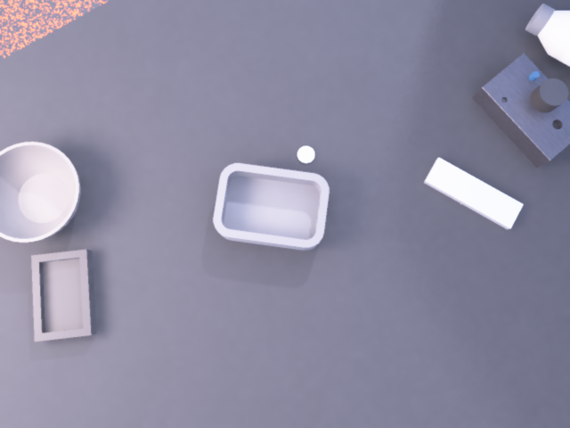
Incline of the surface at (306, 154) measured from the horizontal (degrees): 0 degrees
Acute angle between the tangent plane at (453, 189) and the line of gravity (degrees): 89 degrees
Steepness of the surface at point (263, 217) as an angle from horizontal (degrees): 0 degrees
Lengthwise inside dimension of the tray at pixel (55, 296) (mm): 71 mm
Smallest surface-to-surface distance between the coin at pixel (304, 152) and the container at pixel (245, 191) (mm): 17 mm
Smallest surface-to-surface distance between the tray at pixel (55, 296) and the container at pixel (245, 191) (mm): 133 mm
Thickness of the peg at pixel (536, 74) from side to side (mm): 7 mm
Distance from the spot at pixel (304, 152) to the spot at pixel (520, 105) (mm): 229 mm
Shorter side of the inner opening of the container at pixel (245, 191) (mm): 60 mm
